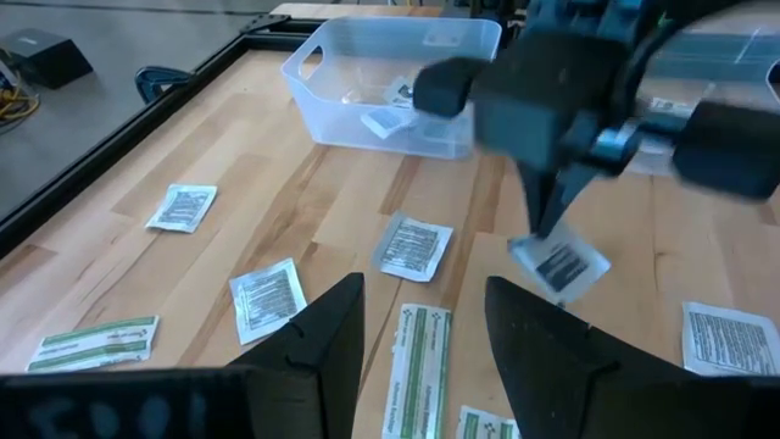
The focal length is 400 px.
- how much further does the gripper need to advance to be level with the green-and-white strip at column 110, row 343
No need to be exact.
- 6 inches
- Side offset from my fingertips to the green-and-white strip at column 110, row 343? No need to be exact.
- left: 9 inches
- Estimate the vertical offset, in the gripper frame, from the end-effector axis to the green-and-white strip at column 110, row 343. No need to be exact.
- down: 5 inches
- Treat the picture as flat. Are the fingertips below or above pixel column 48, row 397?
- above
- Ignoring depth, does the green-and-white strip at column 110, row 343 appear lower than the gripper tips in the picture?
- yes
